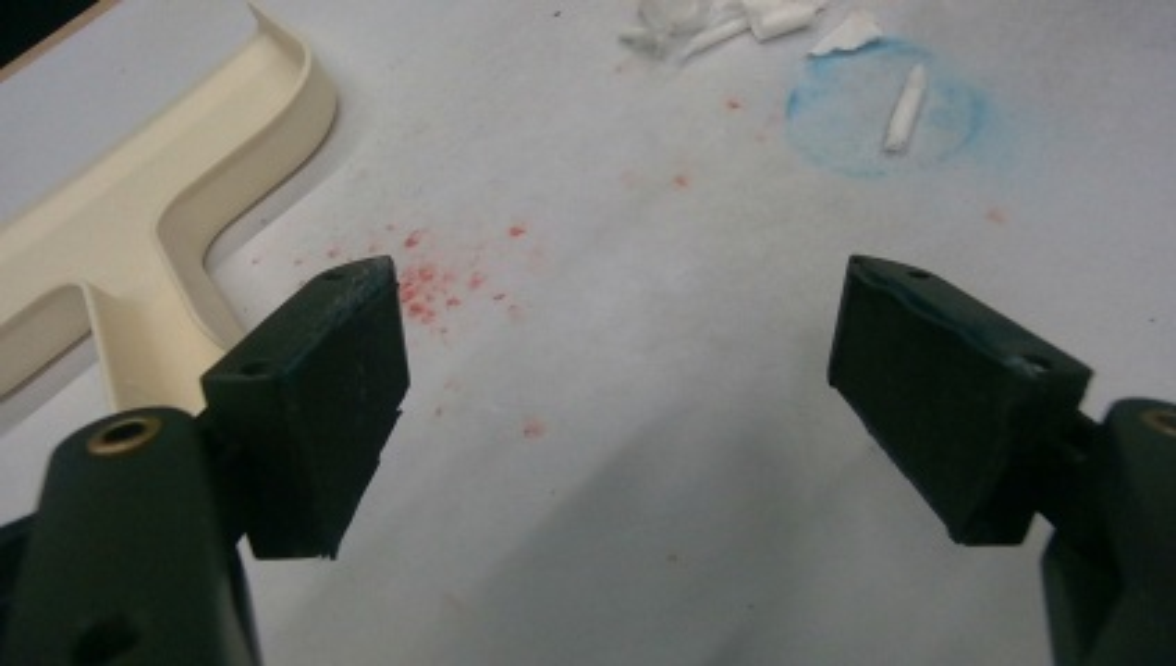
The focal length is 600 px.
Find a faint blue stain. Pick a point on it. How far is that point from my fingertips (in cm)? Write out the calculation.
Where the fingertips would meet: pixel (614, 307), depth ≈ 10.8 cm
Faint blue stain: pixel (844, 98), depth ≈ 15.6 cm
Forward = object depth - fingertip depth = 15.6 - 10.8 = 4.8 cm
Right of the fingertips ≈ 6.2 cm
Down from the fingertips ≈ -5.7 cm
Distance = √(forward² + right² + down²) = √(4.8² + 6.2² + (-5.7)²) = 9.7 cm
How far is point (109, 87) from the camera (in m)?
0.283
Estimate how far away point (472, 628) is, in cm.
11.6
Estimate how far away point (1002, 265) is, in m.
0.123
